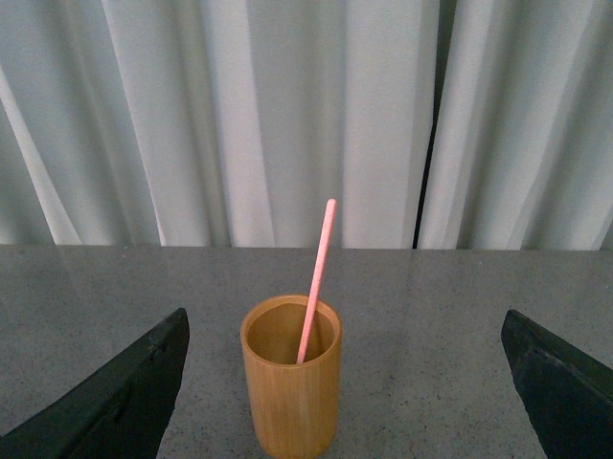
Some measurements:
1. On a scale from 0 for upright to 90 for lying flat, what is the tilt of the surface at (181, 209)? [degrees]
About 5°.
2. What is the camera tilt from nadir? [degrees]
About 61°.
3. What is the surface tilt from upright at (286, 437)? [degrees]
About 3°.
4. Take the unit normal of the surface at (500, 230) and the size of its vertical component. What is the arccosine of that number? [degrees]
About 88°.
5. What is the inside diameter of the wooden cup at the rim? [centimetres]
About 7 cm.
